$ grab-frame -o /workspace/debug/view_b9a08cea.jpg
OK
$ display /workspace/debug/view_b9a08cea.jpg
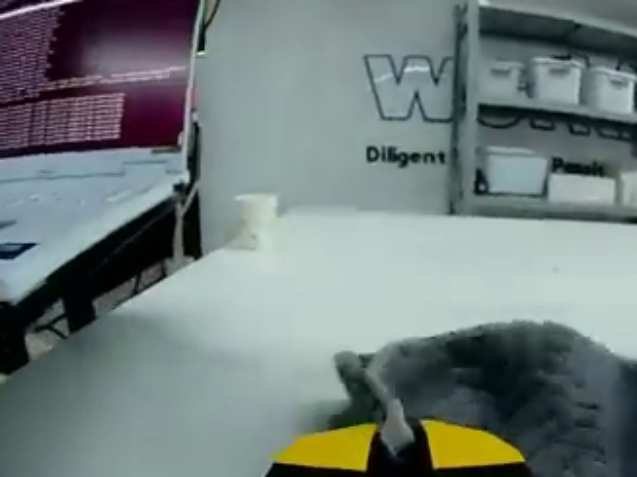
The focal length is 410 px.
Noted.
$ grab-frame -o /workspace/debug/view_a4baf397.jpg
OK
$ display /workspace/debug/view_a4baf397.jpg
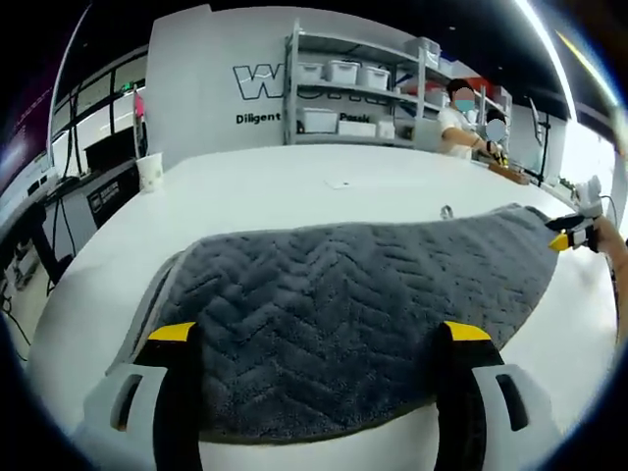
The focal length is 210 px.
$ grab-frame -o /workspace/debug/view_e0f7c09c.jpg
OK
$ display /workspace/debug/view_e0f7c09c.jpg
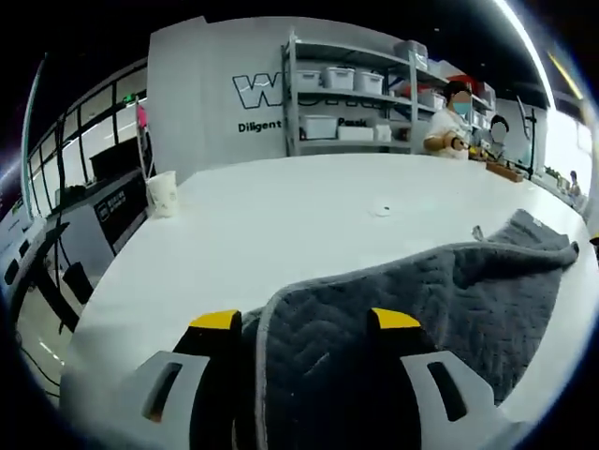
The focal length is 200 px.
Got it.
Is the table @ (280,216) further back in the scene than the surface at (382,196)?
no
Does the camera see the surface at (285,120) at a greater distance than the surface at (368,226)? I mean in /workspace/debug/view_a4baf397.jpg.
yes
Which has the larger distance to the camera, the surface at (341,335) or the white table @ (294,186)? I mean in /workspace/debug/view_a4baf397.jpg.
the white table @ (294,186)
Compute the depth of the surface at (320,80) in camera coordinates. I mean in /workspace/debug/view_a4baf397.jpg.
6 ft
